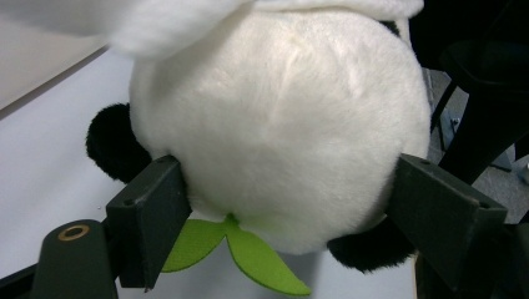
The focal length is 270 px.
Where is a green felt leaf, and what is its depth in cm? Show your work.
Location: (260, 263)
Endpoints: (247, 276), (273, 250)
Apparent span = sqrt((273 - 247)^2 + (276 - 250)^2) = 37 px
Actual span: about 1.1 cm
Depth = focal length * actual span / apparent span = 270 * 1.1 / 37 = 8.0 cm
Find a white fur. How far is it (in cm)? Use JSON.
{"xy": [283, 107], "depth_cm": 7.4}
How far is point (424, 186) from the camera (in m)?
0.075
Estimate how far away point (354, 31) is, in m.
0.082
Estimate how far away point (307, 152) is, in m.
0.077
